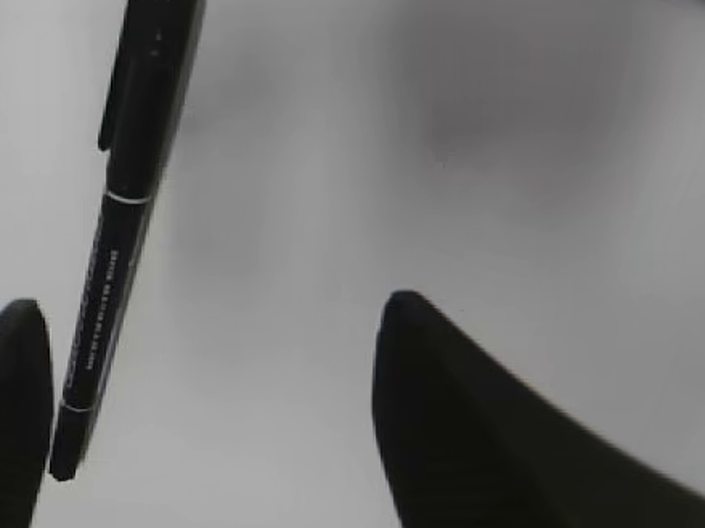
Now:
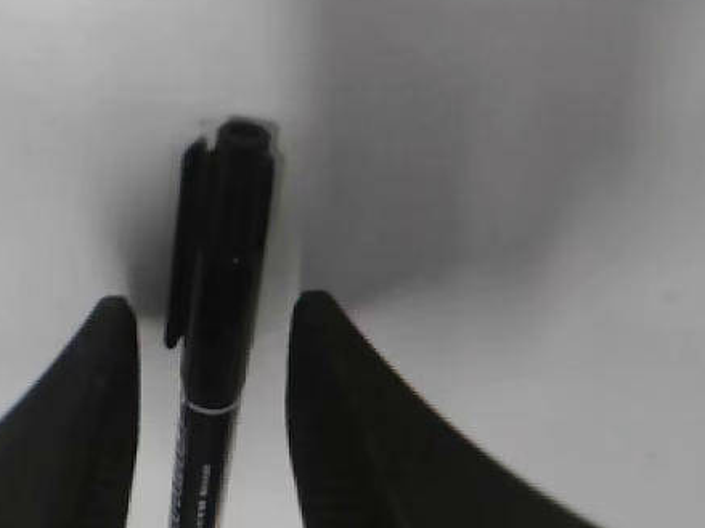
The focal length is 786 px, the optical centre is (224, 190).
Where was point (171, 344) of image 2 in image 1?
[104, 147]
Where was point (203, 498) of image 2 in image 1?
[108, 282]
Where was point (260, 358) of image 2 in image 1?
[169, 174]
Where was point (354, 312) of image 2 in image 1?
[244, 138]
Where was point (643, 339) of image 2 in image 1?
[456, 189]
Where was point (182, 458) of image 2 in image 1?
[97, 244]
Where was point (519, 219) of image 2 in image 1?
[370, 70]
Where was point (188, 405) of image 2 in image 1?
[108, 195]
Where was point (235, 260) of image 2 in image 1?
[156, 65]
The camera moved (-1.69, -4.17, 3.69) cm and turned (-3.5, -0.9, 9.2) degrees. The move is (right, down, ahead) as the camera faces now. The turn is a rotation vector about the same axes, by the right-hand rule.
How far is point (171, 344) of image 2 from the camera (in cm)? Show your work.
Match in image 1: (104, 147)
Lens distortion: small
With the camera's turn undone = (104, 147) rotated by (3.5, 0.9, -9.2) degrees = (107, 118)
Shift in y = 118 − 344 = -226 px
Pixels from centre = 118 − 190 = -72 px
Depth = (focal length × move down − pixels from centre × move ahead) ÷ shift = (786 × (-4.17) − (-72) × 3.69) ÷ (-226) = (-3277.62 − (-265.68)) ÷ (-226) = -3011.94 ÷ (-226) = 13.3 cm
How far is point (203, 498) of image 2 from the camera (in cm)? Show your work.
Match in image 1: (108, 282)
Lens distortion: small
With the camera's turn undone = (108, 282) rotated by (3.5, 0.9, -9.2) degrees = (133, 250)
Shift in y = 250 − 498 = -248 px
Pixels from centre = 250 − 190 = 60 px
Depth = (focal length × move down − pixels from centre × move ahead) ÷ shift = (786 × (-4.17) − 60 × 3.69) ÷ (-248) = (-3277.62 − 221.4) ÷ (-248) = -3499.02 ÷ (-248) = 14.1 cm
